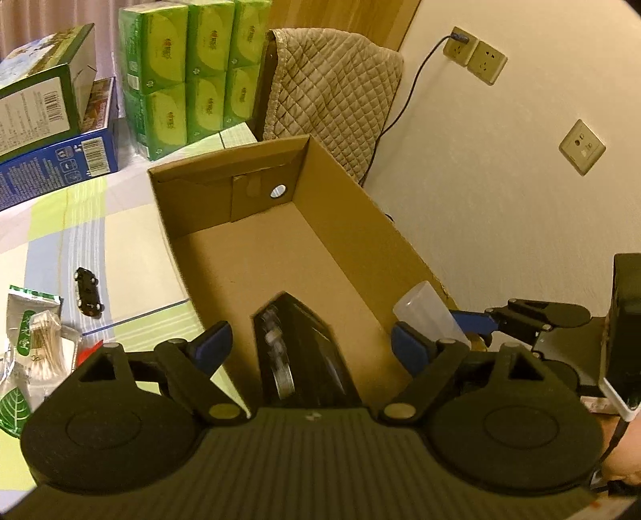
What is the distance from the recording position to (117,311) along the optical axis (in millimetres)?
308

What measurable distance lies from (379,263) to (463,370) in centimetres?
27.4

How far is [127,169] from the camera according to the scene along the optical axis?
0.429m

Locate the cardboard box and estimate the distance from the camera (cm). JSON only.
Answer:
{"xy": [353, 224], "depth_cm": 37.0}

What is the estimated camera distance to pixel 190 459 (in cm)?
4.3

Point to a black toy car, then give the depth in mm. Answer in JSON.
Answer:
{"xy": [87, 287], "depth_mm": 292}

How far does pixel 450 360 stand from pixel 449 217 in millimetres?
784

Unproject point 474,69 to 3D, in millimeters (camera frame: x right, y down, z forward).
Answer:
(391, -447, 546)

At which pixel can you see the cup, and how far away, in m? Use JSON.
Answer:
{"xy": [431, 316], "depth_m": 0.224}

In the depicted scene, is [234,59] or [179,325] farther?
[234,59]

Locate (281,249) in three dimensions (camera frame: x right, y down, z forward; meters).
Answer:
(-0.045, -0.006, 0.420)

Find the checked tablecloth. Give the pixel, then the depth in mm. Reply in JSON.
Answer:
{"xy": [80, 224], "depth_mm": 350}

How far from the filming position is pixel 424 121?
0.739 metres

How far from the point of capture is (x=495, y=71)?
502 millimetres

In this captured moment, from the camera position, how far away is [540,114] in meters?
0.458

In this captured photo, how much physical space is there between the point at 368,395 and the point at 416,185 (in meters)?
0.680

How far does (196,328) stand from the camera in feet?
1.077

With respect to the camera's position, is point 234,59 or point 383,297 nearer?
point 383,297

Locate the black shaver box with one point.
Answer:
(299, 352)

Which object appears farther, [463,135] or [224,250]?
[463,135]

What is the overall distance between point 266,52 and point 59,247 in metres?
0.530

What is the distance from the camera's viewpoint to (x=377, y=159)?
943 millimetres
